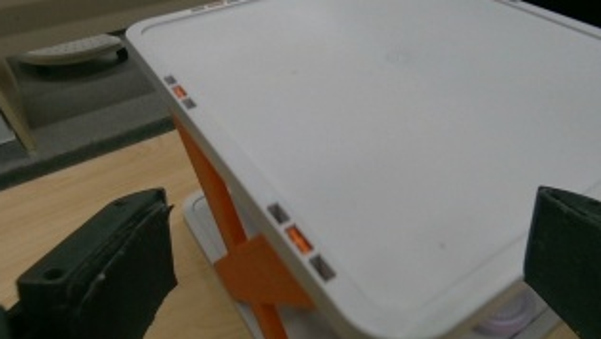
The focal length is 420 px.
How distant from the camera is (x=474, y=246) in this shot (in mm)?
133

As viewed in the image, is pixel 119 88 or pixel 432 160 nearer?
pixel 432 160

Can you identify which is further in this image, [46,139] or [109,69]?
[109,69]

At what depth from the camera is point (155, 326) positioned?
292mm

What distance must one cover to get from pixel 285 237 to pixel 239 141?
0.057 m

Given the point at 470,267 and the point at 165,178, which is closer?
the point at 470,267

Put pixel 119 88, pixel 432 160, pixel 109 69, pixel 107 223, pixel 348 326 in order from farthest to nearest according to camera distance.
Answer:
pixel 109 69
pixel 119 88
pixel 432 160
pixel 348 326
pixel 107 223

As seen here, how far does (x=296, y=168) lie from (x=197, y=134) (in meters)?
0.051

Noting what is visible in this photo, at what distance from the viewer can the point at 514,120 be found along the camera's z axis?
7.28 inches

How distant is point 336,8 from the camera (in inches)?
11.11

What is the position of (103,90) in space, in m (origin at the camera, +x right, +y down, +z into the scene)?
(-0.780, -0.314, 1.658)

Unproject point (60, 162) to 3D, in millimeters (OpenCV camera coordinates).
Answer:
(-801, -22, 1381)

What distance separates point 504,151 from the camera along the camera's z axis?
0.169 meters

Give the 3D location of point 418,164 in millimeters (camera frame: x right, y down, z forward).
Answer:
(47, -2, 163)

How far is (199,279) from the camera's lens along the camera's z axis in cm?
32.2

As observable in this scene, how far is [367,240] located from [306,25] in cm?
17.2

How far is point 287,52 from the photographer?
23.7cm

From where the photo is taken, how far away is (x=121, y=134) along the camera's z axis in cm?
145.0

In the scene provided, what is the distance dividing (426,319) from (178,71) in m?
0.175

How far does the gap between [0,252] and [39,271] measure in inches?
14.11

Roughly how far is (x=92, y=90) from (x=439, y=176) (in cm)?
177.0

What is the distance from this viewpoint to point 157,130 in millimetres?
1487

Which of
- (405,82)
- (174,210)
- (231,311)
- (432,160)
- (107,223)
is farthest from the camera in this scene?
(174,210)
